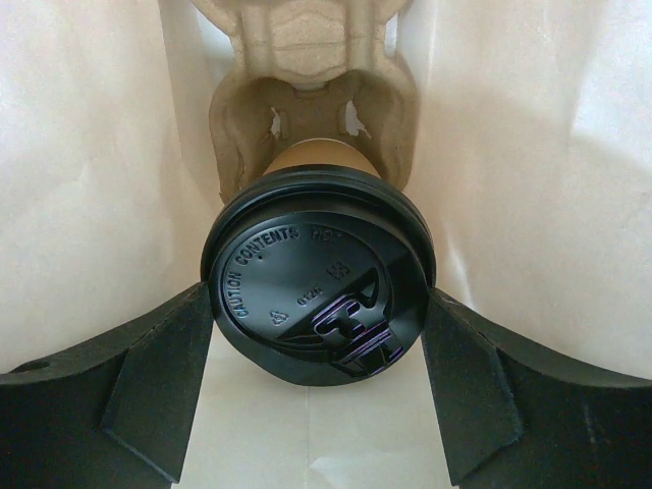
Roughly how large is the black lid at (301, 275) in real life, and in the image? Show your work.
True span ≈ 8.1 cm
Edge pixels: (202, 275), (434, 275)
Span in pixels = 434 - 202 = 232 px
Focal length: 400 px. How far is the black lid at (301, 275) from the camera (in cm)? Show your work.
Depth = focal length * true span / span in pixels = 400 * 8.1 / 232 = 14.0 cm
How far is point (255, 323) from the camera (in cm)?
14.4
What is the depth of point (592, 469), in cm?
5.8
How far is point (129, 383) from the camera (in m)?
0.08
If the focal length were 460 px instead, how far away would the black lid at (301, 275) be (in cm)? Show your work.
Depth = focal length * true span / span in pixels = 460 * 8.1 / 232 = 16.1 cm
